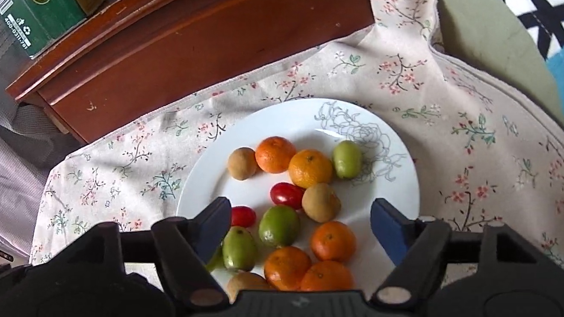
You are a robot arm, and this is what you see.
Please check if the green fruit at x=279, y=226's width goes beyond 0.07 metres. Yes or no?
no
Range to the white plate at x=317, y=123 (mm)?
289 millimetres
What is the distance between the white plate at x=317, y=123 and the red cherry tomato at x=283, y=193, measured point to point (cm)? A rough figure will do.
8 centimetres
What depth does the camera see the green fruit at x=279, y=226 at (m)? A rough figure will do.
0.22 metres
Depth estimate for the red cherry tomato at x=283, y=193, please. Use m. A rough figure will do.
0.24 metres
